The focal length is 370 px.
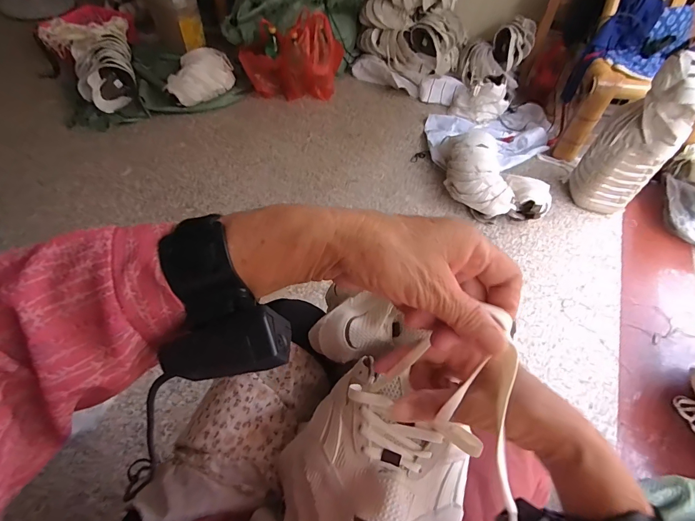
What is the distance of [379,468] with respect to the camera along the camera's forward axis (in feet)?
0.945

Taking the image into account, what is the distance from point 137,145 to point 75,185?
10.81 inches

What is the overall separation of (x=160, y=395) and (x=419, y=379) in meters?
0.729

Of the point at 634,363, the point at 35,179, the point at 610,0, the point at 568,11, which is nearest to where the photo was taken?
the point at 634,363

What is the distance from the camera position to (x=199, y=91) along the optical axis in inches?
56.82

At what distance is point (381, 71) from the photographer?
1656 mm

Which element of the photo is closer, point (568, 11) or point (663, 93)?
point (663, 93)

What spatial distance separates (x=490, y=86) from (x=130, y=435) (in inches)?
63.92

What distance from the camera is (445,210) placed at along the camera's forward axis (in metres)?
1.234

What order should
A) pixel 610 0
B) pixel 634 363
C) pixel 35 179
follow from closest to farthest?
pixel 634 363 → pixel 35 179 → pixel 610 0

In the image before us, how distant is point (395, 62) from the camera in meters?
1.706

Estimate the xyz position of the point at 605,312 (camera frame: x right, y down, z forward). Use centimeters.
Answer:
(72.2, 14.7, 101.9)

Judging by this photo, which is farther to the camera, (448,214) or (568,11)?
(568,11)

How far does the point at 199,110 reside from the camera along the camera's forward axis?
1.474 meters

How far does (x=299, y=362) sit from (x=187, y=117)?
133.9 cm

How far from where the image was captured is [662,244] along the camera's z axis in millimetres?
1227

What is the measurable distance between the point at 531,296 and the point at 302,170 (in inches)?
33.13

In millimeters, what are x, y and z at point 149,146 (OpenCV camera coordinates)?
(-692, -398, 1317)

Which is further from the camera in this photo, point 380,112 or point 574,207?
point 380,112

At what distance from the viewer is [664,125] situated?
100.7cm

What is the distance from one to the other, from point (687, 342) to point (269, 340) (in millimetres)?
1256

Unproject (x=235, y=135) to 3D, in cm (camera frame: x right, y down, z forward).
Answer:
(-41.9, -47.0, 141.4)

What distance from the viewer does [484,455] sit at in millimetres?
376
